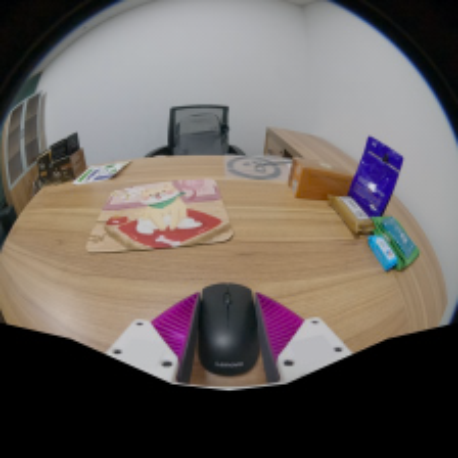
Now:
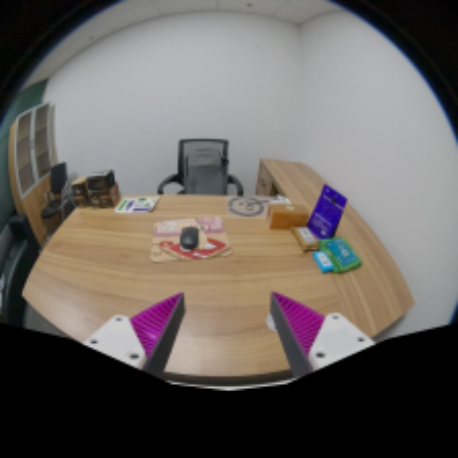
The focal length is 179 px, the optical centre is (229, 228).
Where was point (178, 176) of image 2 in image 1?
[168, 147]
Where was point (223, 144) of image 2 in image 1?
[223, 109]
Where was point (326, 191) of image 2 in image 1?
[372, 145]
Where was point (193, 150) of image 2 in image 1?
[186, 116]
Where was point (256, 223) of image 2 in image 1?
[272, 189]
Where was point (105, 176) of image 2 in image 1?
[65, 140]
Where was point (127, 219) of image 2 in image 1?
[82, 191]
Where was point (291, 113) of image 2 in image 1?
[299, 84]
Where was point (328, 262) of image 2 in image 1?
[391, 253]
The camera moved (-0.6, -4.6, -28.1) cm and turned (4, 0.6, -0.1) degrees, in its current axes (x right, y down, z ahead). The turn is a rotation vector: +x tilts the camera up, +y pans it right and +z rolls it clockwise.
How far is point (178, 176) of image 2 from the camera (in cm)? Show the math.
In image 1: (168, 147)
Lens distortion: too large to triangulate
Estimated depth ≈ 143.9 cm
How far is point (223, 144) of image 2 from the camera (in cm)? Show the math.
In image 1: (223, 109)
Lens distortion: too large to triangulate
Estimated depth ≈ 140.3 cm
